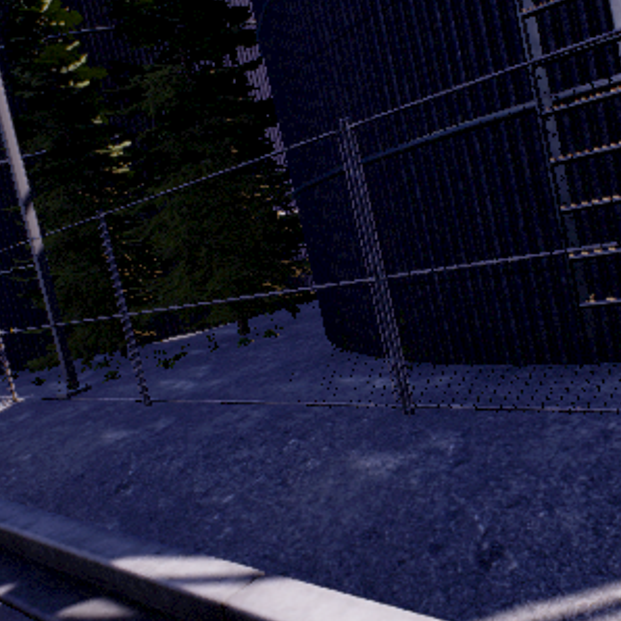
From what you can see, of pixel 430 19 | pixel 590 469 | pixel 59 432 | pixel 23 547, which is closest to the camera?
pixel 590 469

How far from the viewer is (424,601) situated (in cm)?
423

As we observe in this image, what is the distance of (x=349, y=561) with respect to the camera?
4.88 meters

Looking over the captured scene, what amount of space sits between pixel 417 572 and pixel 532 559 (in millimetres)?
767

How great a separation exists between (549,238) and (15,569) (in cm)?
604

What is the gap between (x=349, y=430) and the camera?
23.3 ft

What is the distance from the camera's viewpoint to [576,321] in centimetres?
730

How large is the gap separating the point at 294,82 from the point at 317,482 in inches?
276

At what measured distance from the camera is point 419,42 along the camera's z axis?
792 centimetres

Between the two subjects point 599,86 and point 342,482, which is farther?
point 599,86

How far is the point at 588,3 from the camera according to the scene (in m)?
6.40

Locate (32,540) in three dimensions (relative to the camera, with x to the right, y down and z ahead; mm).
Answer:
(-2246, 1871, 5790)

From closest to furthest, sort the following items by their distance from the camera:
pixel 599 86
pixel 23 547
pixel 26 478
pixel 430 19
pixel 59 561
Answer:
pixel 59 561
pixel 23 547
pixel 599 86
pixel 430 19
pixel 26 478

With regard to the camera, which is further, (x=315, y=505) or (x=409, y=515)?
(x=315, y=505)

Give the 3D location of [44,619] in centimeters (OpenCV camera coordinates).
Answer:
(-176, 207, 478)

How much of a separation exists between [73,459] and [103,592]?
4.44 metres

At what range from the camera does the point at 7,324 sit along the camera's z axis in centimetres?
2081

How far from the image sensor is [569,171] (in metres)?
6.89

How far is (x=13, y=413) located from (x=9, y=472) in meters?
3.90

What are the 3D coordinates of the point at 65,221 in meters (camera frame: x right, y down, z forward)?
(-6.33, -2.37, 18.01)

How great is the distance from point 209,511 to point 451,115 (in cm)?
517

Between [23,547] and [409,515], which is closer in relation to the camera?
[409,515]

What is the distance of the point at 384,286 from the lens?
271 inches
